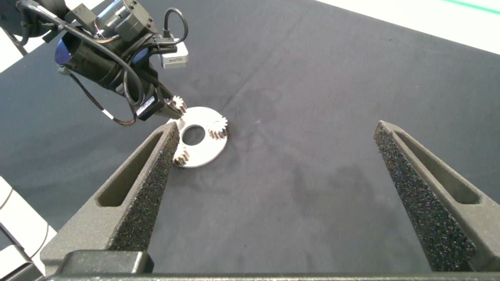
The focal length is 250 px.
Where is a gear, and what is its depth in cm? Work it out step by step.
Pixel: (217, 129)
Opposite edges: (208, 129), (226, 127)
Size in pixels = √((226 - 208)² + (129 - 127)²) = 18 px
Physical size ≈ 3.7 cm
Depth = focal length × physical size / size in pixels = 250 × 3.7 / 18 = 51.4 cm
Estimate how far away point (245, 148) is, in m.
0.497
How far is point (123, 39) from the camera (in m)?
0.337
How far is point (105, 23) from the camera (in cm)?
32.7
